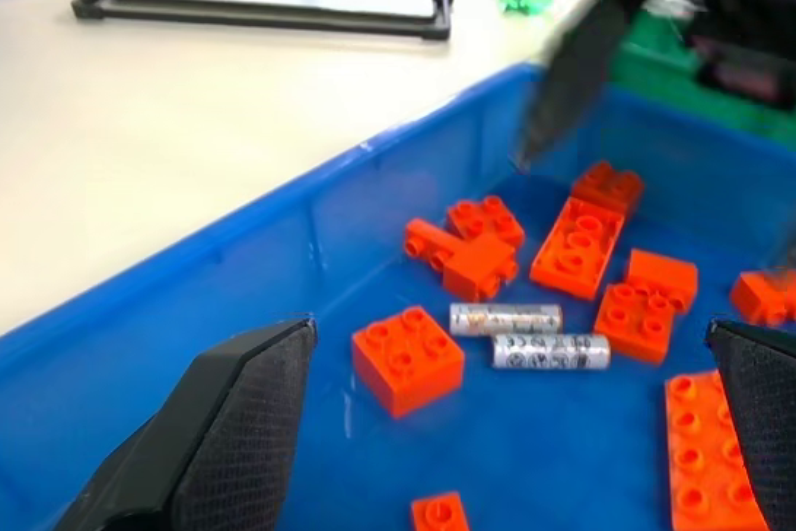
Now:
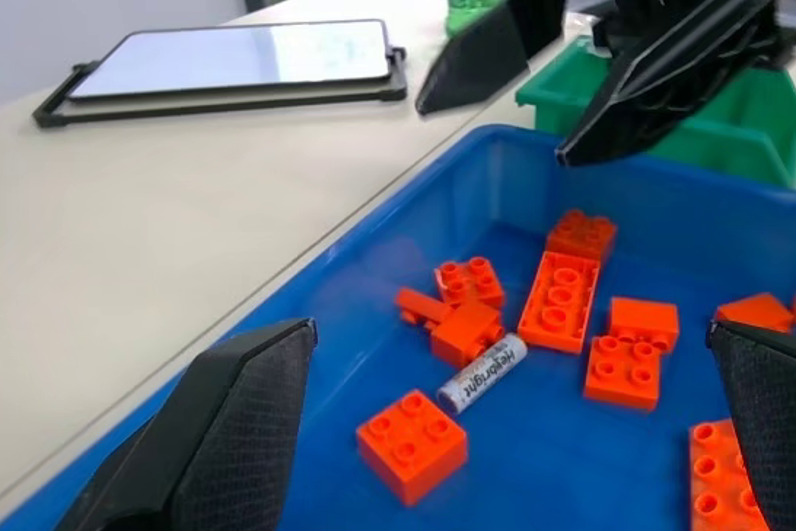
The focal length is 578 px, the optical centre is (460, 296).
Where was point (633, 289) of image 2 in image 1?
[655, 244]
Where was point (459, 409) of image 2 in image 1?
[461, 334]
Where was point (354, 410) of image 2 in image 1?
[353, 320]
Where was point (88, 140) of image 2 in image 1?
[123, 38]
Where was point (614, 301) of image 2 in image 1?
[634, 253]
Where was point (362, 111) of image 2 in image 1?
[402, 47]
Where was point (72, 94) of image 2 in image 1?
out of view
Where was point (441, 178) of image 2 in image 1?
[473, 106]
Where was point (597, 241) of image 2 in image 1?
[623, 194]
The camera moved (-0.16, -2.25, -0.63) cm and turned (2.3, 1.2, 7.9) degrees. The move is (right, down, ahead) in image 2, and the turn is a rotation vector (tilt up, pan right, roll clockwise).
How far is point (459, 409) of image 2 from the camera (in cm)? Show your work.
Same point in image 1: (461, 334)
Lens distortion: small
Corrected for the turn = (461, 334) rotated by (-2.3, -1.2, -7.9) degrees = (456, 358)
Parallax in y = 358 - 409 = -51 px
Pixels from centre = 358 - 296 = 62 px
Depth = (focal length * move down - pixels from centre * move ahead) / parallax = (578 * (-2.25) - 62 * (-0.63)) / (-51) = (-1300.5 - (-39.06)) / (-51) = -1261.44 / (-51) = 24.7 cm
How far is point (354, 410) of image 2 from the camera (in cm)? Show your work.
Same point in image 1: (353, 320)
Lens distortion: small
Corrected for the turn = (353, 320) rotated by (-2.3, -1.2, -7.9) degrees = (346, 359)
Parallax in y = 359 - 410 = -51 px
Pixels from centre = 359 - 296 = 63 px
Depth = (focal length * move down - pixels from centre * move ahead) / parallax = (578 * (-2.25) - 63 * (-0.63)) / (-51) = (-1300.5 - (-39.69)) / (-51) = -1260.81 / (-51) = 24.7 cm
